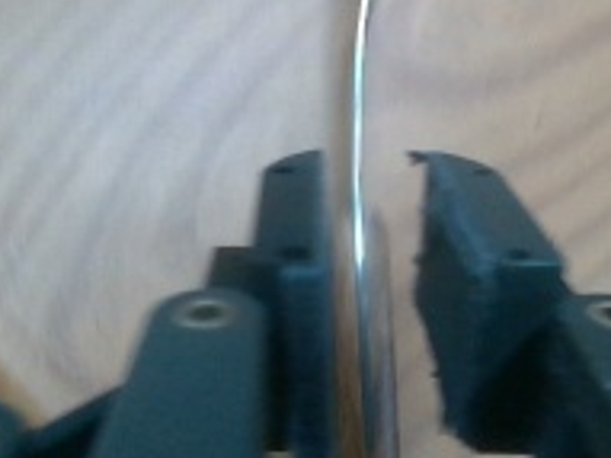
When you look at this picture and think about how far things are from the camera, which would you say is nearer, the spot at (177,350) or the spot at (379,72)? the spot at (177,350)
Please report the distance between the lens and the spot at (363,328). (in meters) 0.125 m
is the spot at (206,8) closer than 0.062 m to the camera no
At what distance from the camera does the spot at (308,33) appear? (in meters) 0.138 m
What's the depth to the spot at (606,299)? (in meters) 0.077 m
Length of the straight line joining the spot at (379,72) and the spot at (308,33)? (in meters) 0.016 m
